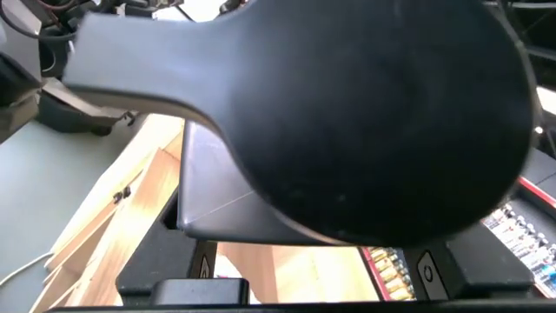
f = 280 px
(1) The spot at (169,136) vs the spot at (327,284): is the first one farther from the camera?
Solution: yes
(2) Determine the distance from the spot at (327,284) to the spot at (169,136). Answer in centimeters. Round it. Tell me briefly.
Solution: About 60 cm.
